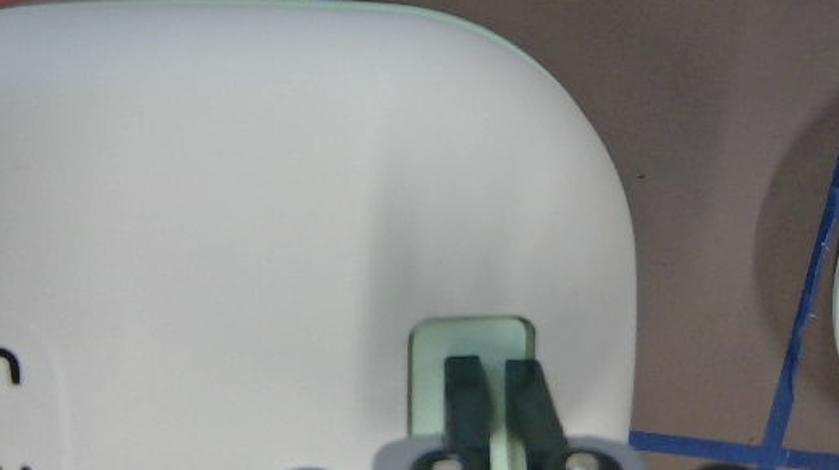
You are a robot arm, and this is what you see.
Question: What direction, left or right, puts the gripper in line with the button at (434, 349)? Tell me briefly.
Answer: With respect to the fingers, the button at (434, 349) is located on the left.

